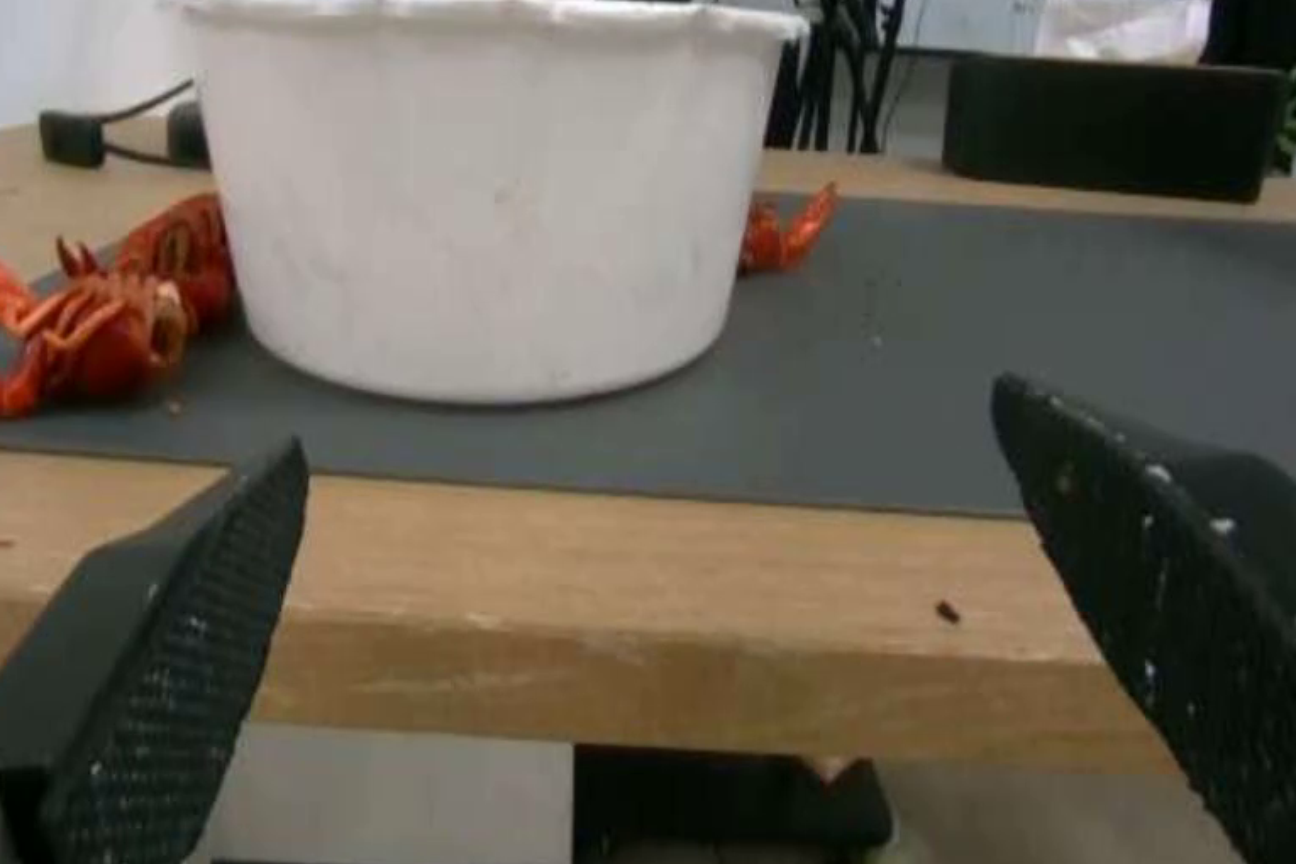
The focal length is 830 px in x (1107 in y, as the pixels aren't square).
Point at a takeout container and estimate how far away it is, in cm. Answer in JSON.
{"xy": [488, 190], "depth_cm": 22.6}
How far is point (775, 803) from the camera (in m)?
1.125
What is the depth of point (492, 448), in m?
0.235
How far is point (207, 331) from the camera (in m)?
0.300
